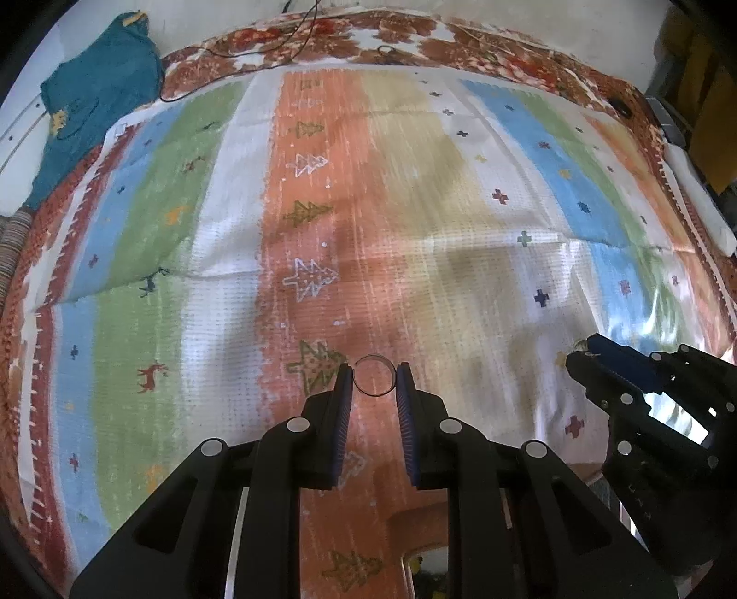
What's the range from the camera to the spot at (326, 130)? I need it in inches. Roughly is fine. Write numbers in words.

Eleven inches

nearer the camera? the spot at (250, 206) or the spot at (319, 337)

The spot at (319, 337)

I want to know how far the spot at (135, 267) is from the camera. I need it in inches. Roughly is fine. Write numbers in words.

Eight inches

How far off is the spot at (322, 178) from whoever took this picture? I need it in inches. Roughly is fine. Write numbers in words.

Ten inches

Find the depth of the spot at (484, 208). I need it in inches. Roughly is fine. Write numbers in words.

Ten inches

